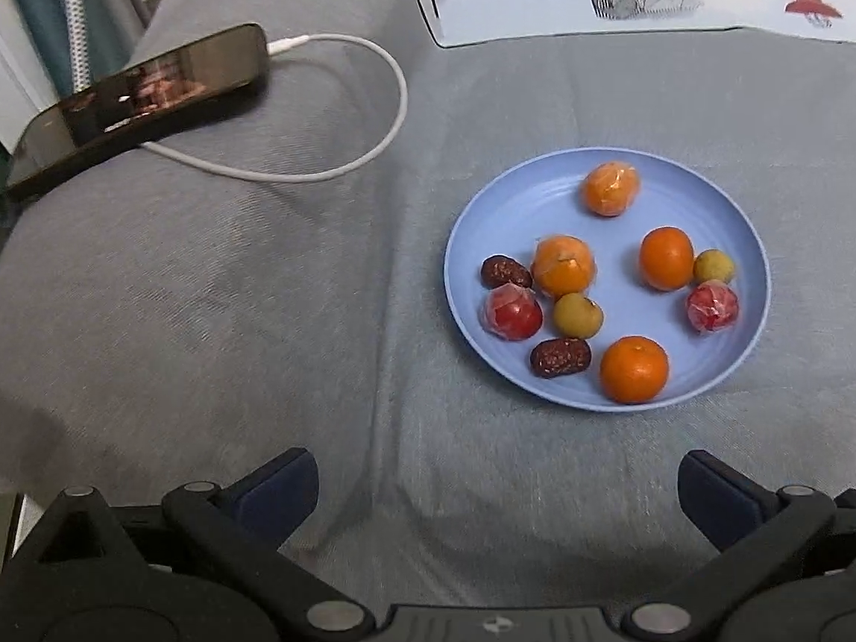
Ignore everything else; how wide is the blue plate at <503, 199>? ~8.0 inches
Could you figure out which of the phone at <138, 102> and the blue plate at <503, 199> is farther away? the blue plate
